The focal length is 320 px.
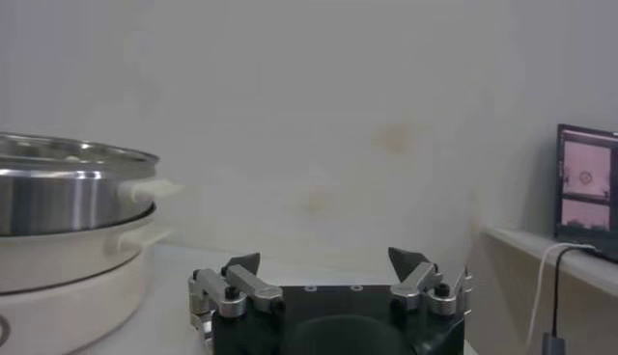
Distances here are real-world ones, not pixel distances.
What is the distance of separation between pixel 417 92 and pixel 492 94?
172 mm

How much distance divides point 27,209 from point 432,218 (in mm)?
705

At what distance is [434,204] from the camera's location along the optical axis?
0.73m

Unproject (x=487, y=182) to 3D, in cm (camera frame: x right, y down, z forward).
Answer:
(40.6, -0.1, 73.1)

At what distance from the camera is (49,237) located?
0.31 metres

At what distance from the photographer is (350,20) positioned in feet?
2.27

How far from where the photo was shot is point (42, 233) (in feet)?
1.00

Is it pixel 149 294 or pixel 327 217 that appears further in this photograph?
pixel 327 217

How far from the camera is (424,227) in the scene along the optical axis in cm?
73.8

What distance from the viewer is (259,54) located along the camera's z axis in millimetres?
694

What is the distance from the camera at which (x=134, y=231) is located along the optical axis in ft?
1.27

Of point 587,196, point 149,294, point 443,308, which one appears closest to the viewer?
point 443,308

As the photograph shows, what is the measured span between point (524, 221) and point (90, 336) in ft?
2.79

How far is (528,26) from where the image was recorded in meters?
0.70

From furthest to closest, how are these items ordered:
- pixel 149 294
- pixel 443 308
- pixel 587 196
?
pixel 587 196 → pixel 149 294 → pixel 443 308

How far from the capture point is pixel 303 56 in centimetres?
69.6

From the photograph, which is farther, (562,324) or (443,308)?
(562,324)

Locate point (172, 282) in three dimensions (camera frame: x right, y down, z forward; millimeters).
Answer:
(-243, 172, 552)

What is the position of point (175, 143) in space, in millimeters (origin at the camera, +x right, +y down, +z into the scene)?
(-305, -90, 710)

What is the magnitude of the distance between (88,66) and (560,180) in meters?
1.06

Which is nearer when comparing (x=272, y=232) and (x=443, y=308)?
(x=443, y=308)

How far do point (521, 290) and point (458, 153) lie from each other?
1.188ft

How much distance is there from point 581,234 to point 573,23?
465 mm
